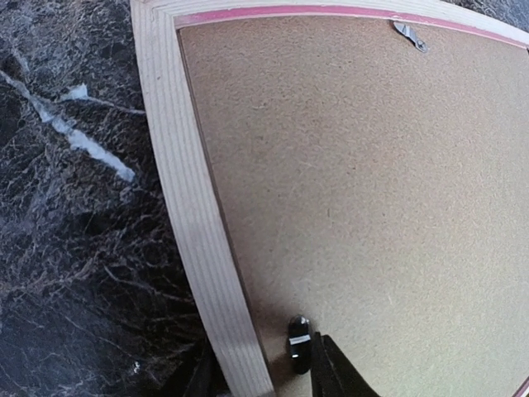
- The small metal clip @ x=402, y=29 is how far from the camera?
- 10.9 cm.
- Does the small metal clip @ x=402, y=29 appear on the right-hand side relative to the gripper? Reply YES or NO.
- YES.
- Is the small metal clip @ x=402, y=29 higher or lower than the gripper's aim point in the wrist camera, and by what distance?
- 11.9 cm up.
